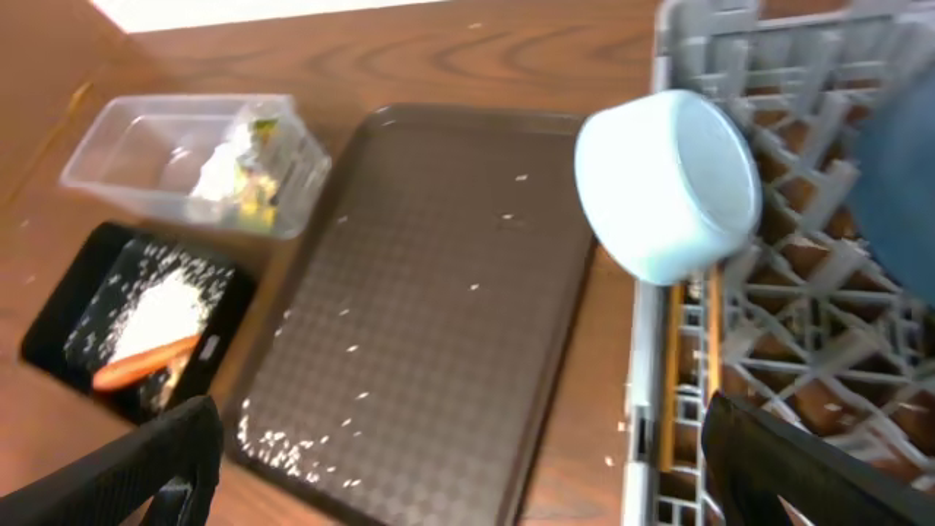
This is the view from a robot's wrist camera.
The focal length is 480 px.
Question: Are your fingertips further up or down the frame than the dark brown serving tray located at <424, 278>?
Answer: In the frame, the fingertips appear further down.

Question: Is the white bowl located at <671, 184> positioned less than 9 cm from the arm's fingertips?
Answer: no

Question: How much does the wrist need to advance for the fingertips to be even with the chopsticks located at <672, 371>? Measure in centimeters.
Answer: Roughly 19.9 cm.

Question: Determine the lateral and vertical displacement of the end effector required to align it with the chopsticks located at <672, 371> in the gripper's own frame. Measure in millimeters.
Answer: To line the gripper up with the chopsticks located at <672, 371> in its own frame, it should move 146 mm to the right and 138 mm down.

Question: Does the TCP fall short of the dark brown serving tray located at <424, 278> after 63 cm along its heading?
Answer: no

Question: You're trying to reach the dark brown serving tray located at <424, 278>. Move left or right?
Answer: The answer is left.

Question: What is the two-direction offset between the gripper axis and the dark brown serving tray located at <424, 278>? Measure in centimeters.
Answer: It's 3.9 cm to the left and 13.3 cm down.

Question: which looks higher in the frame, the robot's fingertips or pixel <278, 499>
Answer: In the frame, the robot's fingertips appear higher than pixel <278, 499>.

